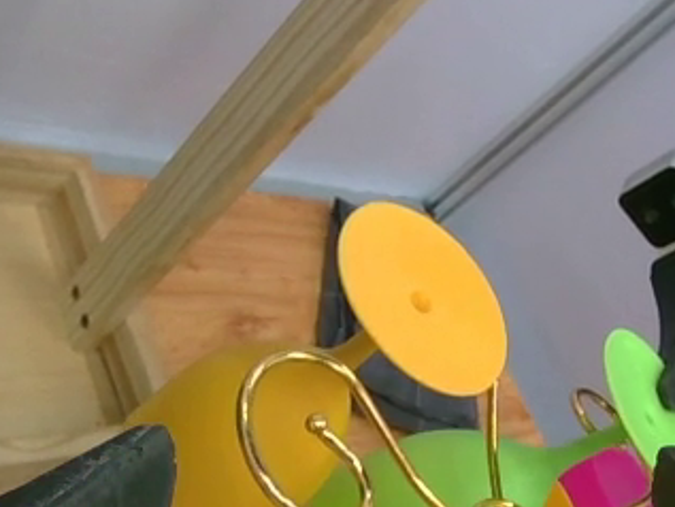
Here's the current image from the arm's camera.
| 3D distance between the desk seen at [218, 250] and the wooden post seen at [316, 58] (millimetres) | 350 |
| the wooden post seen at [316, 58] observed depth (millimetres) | 446 |
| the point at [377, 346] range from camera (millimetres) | 259 |
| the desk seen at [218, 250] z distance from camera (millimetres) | 768 |
